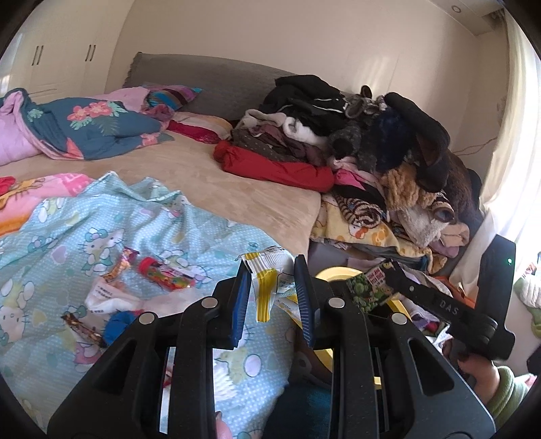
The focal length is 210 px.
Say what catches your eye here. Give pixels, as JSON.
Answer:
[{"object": "blue kitty blanket", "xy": [85, 216]}]

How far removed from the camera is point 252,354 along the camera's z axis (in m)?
0.238

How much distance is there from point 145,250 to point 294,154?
803mm

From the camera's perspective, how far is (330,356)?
223 millimetres

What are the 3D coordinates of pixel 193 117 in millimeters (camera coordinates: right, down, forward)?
(-544, -699, 1299)

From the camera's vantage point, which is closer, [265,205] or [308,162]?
[265,205]

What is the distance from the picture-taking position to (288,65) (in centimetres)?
136.8

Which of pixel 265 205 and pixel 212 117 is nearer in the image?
pixel 265 205

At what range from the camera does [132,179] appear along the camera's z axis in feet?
1.792

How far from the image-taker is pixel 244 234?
1.440ft

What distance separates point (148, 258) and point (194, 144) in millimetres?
901

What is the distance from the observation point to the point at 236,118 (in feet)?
4.535

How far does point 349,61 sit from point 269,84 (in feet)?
2.288

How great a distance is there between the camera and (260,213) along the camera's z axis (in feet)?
1.978

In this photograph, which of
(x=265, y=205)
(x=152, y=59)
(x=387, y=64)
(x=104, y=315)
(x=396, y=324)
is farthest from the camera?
(x=152, y=59)

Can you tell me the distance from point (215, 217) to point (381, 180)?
28.74 inches

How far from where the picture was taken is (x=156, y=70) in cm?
135.9

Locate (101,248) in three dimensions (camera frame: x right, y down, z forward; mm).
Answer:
(-304, 61, 280)
